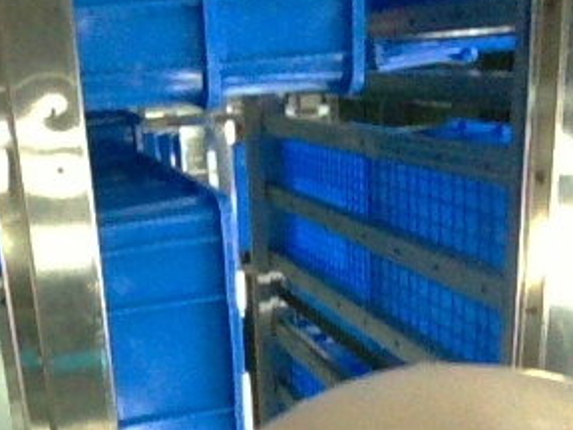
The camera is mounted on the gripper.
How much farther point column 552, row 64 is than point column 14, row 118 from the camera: 17.5 cm.
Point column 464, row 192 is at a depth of 112.7 cm.
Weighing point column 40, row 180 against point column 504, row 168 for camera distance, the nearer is point column 40, row 180.
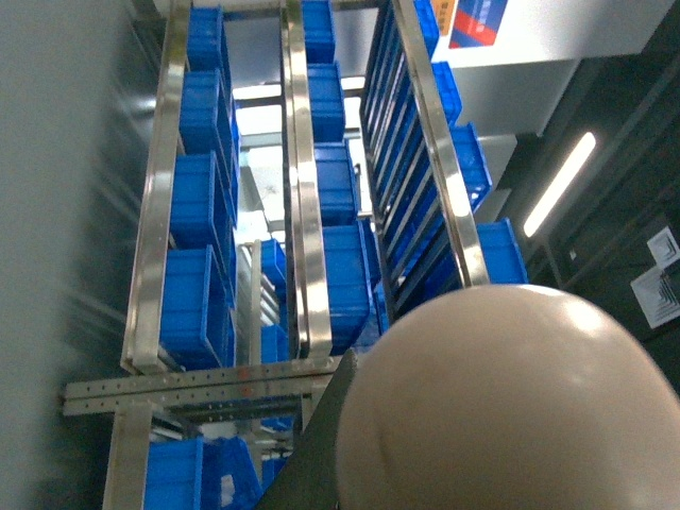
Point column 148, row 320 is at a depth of 137.7 cm.
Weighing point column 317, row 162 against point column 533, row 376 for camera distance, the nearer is point column 533, row 376.
